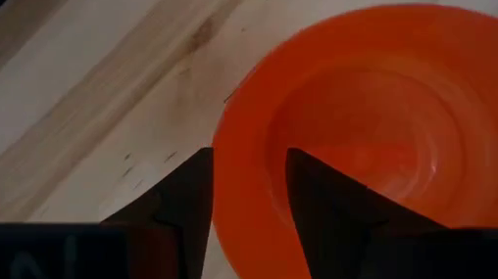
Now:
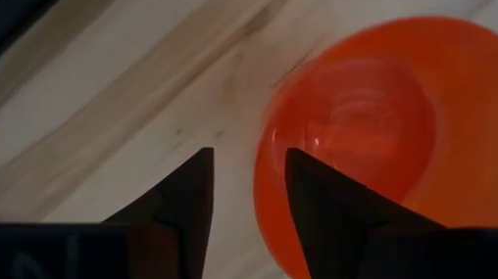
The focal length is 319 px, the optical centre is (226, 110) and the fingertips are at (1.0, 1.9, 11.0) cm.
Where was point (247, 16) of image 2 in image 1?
[191, 28]
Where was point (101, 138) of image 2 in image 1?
[44, 169]
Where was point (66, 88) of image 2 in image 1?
[3, 116]
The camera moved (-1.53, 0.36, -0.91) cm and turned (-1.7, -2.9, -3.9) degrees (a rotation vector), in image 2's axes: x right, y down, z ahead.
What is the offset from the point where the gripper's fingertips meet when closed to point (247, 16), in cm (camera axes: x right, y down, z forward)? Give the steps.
In image 1: (191, 28)
Lens distortion: small
Without the rotation = (191, 28) rotated by (1.7, 2.9, 3.9) degrees = (213, 17)
Parallax in x = 213 - 247 = -34 px
Pixels from centre = 213 - 226 = -13 px
Depth = (focal length × move right - pixels from centre × move ahead) / parallax = (319 × (-1.53) - (-13) × (-0.91)) / (-34) = (-488.07 - 11.83) / (-34) = -499.9 / (-34) = 14.7 cm
Right of the camera = (x - centre x) × depth / focal length = (247 - 226) × 14.7 / 319 = 1.0 cm
Down from the camera = (y - centre y) × depth / focal length = (16 - 110) × 14.7 / 319 = -4.3 cm
Offset = (right, down, depth) - fingertips = (1.0, -4.3, 14.7) - (1.0, 1.9, 11.0) = (0.0, -6.2, 3.7) cm
If I closed now, would that point be between the fingertips? no
